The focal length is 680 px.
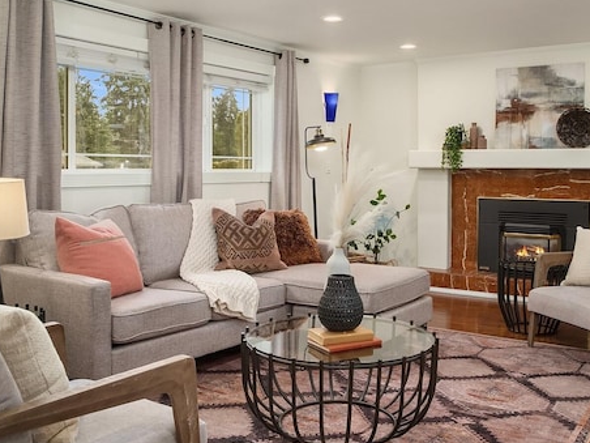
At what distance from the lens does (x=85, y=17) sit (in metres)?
4.26

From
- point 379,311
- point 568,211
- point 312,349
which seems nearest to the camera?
point 312,349

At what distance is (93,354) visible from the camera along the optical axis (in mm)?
3152

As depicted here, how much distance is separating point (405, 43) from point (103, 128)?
8.60 ft

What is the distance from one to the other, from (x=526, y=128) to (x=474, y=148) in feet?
1.63

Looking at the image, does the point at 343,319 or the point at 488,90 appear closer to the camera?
the point at 343,319

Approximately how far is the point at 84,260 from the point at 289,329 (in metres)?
1.16

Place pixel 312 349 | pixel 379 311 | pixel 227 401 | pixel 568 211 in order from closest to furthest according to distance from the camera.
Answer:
pixel 312 349
pixel 227 401
pixel 379 311
pixel 568 211

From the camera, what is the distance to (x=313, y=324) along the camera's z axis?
126 inches

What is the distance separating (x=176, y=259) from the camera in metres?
4.34

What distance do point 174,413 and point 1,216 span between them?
1.61 metres

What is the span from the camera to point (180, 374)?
6.45 ft

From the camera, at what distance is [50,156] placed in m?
3.96

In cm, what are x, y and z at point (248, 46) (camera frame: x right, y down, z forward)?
(-37, -140, 549)

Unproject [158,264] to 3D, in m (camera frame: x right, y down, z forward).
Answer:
(-0.84, 0.27, 4.23)

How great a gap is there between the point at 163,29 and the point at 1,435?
3597 mm

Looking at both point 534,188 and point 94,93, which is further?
point 534,188

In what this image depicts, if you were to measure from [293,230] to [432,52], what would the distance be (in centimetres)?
247

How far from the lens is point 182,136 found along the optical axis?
4.83 meters

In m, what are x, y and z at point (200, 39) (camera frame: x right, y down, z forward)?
(-0.67, -1.29, 4.91)

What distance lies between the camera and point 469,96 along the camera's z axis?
250 inches

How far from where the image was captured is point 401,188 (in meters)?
6.87

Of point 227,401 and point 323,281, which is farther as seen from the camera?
point 323,281
